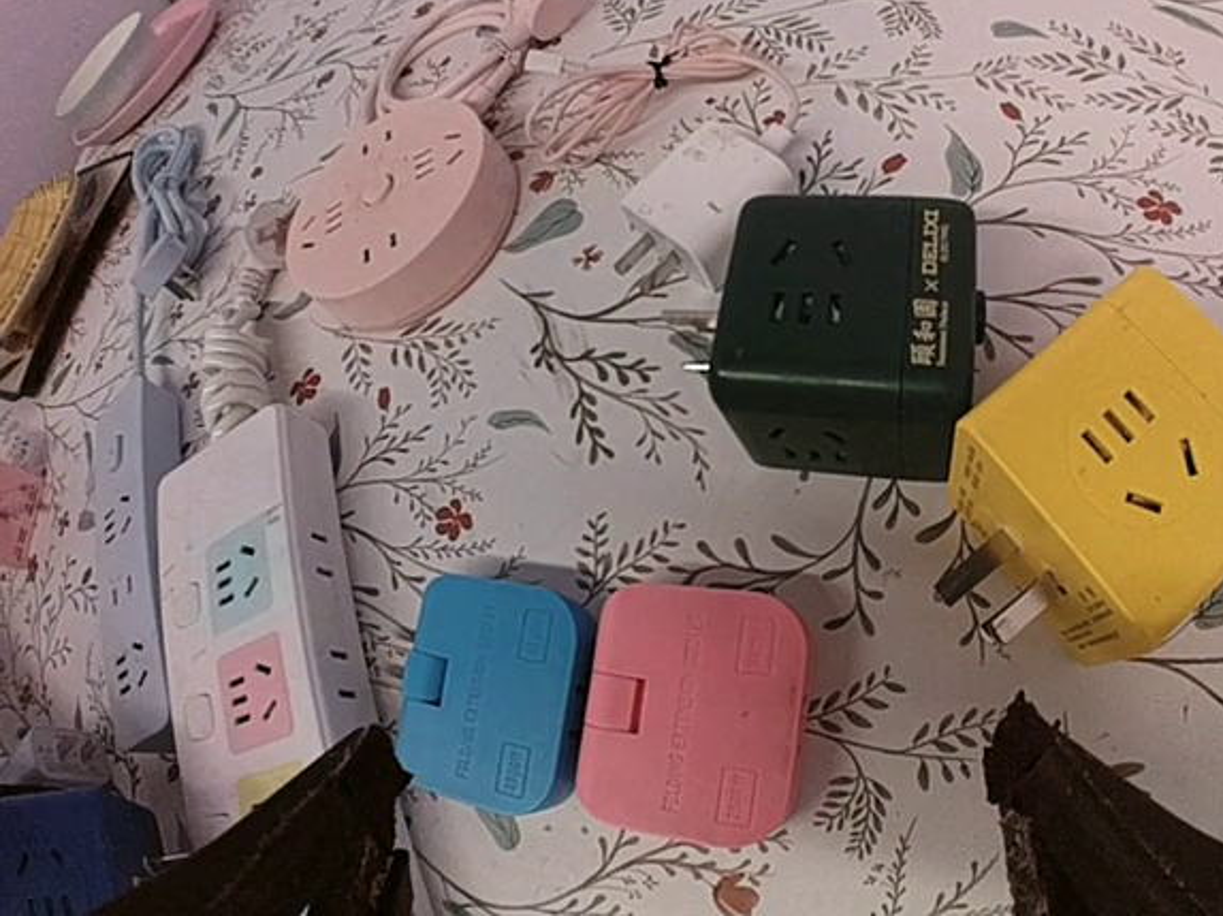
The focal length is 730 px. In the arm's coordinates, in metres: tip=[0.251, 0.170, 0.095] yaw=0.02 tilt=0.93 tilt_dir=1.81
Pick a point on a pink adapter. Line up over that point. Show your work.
Pink adapter: pixel (690, 756)
Spot straight below the gripper: (783, 751)
Gap right in the picture ≈ -0.023 m
Gap up in the picture ≈ -0.002 m
Picture right, in the arm's axes = (cos(yaw), sin(yaw)) = (cos(0.02), sin(0.02)) = (1.000, 0.020)
Picture up, in the arm's axes = (-sin(yaw), cos(yaw)) = (-0.020, 1.000)
Move = gap right · picture right + gap up · picture up = -0.023 · (1.000, 0.020) + (-0.002) · (-0.020, 1.000) = (-0.023, -0.002) m
Target = tip + move = (0.251, 0.170) + (-0.023, -0.002) = (0.228, 0.168) m
Distance to move = √((-0.023)² + (-0.002)²) = 0.023 m
Already lined up (within 0.02 m)? 0.023 ≥ 0.02, so no
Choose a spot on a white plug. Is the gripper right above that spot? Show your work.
White plug: pixel (686, 206)
Spot straight below the gripper: (783, 751)
Gap right in the picture ≈ -0.016 m
Gap up in the picture ≈ 0.152 m
Picture right, in the arm's axes = (cos(yaw), sin(yaw)) = (cos(0.02), sin(0.02)) = (1.000, 0.020)
Picture up, in the arm's axes = (-sin(yaw), cos(yaw)) = (-0.020, 1.000)
Move = gap right · picture right + gap up · picture up = -0.016 · (1.000, 0.020) + 0.152 · (-0.020, 1.000) = (-0.019, 0.152) m
Target = tip + move = (0.251, 0.170) + (-0.019, 0.152) = (0.232, 0.322) m
Distance to move = √((-0.019)² + 0.152²) = 0.153 m
Lined up (within 0.02 m)? 0.153 ≥ 0.02, so no
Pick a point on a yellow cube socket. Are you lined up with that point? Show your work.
Yellow cube socket: pixel (1136, 458)
Spot straight below the gripper: (783, 751)
Gap right in the picture ≈ 0.079 m
Gap up in the picture ≈ 0.045 m
Picture right, in the arm's axes = (cos(yaw), sin(yaw)) = (cos(0.02), sin(0.02)) = (1.000, 0.020)
Picture up, in the arm's axes = (-sin(yaw), cos(yaw)) = (-0.020, 1.000)
Move = gap right · picture right + gap up · picture up = 0.079 · (1.000, 0.020) + 0.045 · (-0.020, 1.000) = (0.078, 0.047) m
Target = tip + move = (0.251, 0.170) + (0.078, 0.047) = (0.329, 0.217) m
Distance to move = √(0.078² + 0.047²) = 0.091 m
Lined up (within 0.02 m)? 0.091 ≥ 0.02, so no
